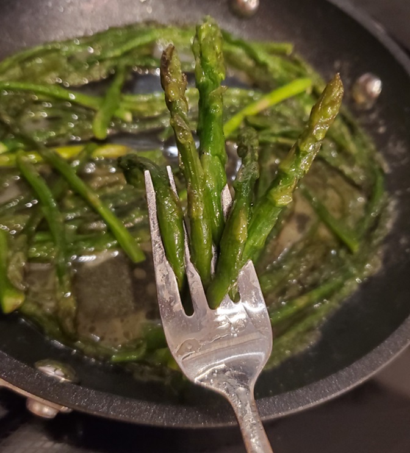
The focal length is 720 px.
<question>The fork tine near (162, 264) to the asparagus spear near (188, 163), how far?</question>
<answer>about 3.4 centimetres</answer>
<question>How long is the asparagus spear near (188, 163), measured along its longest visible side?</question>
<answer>about 7.7 centimetres</answer>
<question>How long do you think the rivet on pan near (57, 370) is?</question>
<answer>about 1.5 centimetres</answer>
